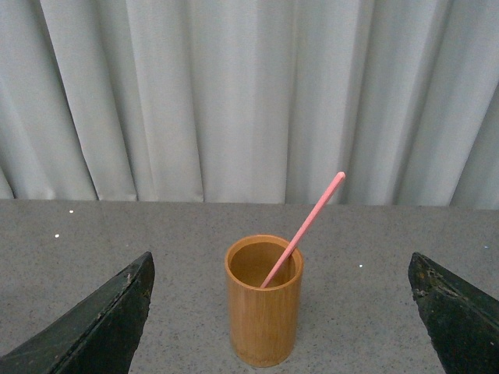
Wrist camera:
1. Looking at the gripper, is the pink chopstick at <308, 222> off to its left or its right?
right
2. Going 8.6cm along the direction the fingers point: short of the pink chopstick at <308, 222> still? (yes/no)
yes
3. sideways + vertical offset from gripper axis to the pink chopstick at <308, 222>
5.0cm to the right and 11.5cm down
